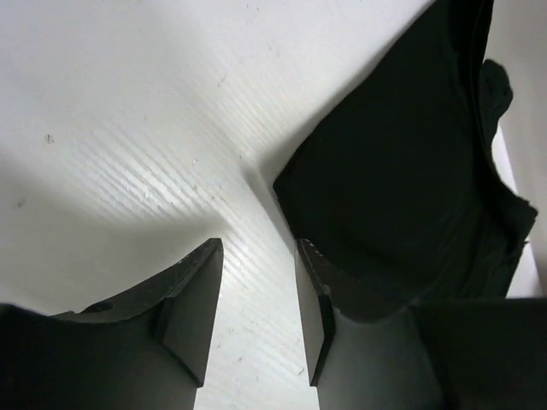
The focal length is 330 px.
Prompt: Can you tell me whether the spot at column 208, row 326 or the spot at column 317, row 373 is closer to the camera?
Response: spot at column 317, row 373

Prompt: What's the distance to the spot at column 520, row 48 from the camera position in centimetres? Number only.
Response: 35.5

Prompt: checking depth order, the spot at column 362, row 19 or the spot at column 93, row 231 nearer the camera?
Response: spot at column 93, row 231

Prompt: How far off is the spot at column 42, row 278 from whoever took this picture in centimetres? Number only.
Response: 12.0

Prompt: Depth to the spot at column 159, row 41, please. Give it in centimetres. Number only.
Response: 13.8

